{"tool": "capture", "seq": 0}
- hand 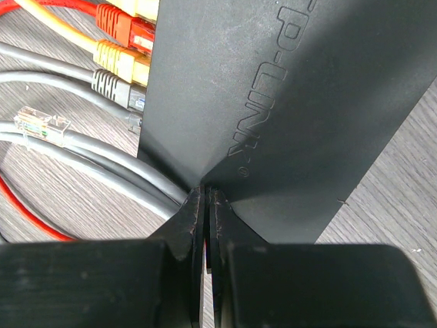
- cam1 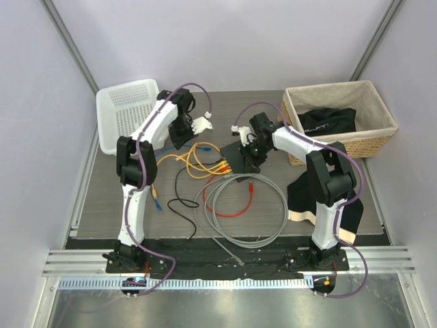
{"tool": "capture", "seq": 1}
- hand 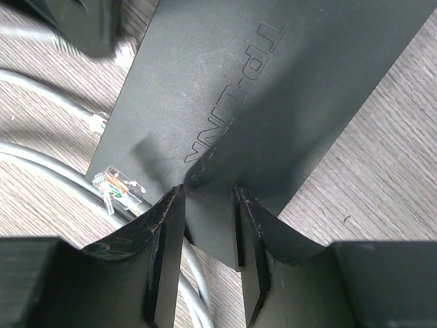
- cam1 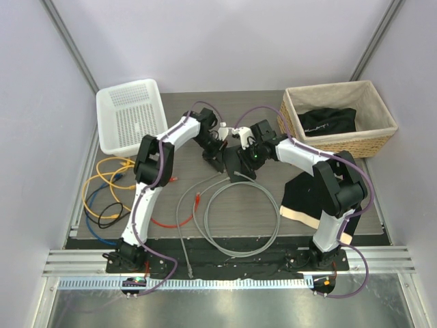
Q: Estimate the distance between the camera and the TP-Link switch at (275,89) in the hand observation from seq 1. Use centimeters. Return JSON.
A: {"estimate_cm": 13.2}
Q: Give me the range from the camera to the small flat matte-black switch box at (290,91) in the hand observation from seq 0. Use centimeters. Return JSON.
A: {"estimate_cm": 11.8}
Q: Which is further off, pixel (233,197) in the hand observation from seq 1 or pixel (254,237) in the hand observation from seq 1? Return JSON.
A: {"estimate": "pixel (233,197) in the hand observation from seq 1"}
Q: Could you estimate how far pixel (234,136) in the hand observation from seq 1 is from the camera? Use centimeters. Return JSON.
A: {"estimate_cm": 14.3}
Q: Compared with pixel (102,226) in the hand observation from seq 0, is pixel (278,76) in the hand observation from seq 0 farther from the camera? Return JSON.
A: {"estimate": false}
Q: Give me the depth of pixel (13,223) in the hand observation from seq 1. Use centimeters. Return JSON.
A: {"estimate_cm": 22.0}
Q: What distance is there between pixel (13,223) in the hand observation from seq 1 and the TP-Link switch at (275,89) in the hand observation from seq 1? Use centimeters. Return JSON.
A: {"estimate_cm": 21.2}
